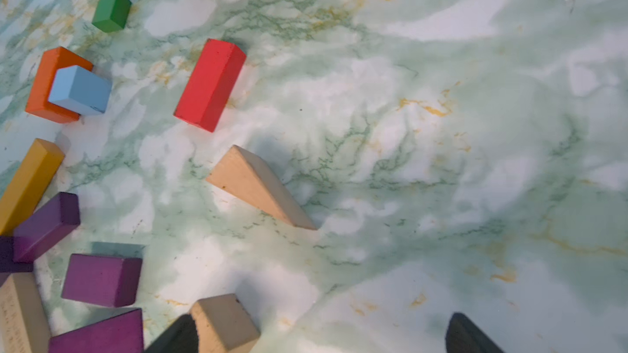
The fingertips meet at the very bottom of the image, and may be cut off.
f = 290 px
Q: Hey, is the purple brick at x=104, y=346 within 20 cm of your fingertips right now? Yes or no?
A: Yes
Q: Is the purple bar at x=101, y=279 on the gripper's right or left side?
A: Left
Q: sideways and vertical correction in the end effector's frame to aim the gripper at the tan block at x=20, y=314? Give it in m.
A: 0.222 m to the left / 0.104 m down
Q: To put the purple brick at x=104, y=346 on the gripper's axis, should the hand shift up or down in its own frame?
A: Down
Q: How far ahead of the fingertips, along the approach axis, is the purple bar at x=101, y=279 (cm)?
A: Roughly 7.7 cm
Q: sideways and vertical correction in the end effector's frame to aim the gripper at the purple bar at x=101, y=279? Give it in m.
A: 0.142 m to the left / 0.063 m down
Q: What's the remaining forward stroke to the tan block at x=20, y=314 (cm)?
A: Roughly 8.5 cm
